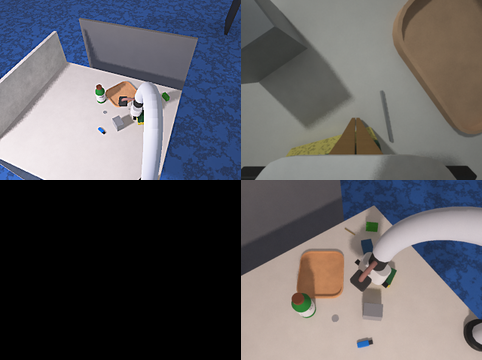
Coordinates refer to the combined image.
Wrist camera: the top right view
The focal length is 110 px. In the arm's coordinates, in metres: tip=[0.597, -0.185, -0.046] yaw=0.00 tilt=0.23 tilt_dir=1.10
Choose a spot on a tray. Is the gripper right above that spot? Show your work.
Tray: at (450, 51)
Where the gripper would land: (355, 117)
Gap right in the picture ≈ 0.101 m
Gap up in the picture ≈ 0.071 m
Picture right, in the arm's axes = (cos(yaw), sin(yaw)) = (cos(0.00), sin(0.00)) = (1.000, 0.000)
Picture up, in the arm's axes = (-sin(yaw), cos(yaw)) = (0.000, 1.000)
Move = gap right × picture right + gap up × picture up = 0.101 × (1.000, 0.000) + 0.071 × (0.000, 1.000) = (0.101, 0.071) m
Goal = tip + move = (0.597, -0.185) + (0.101, 0.071) = (0.698, -0.114) m
Distance to move = √(0.101² + 0.071²) = 0.123 m
Lined up (within 0.02 m)? 0.123 ≥ 0.02, so no
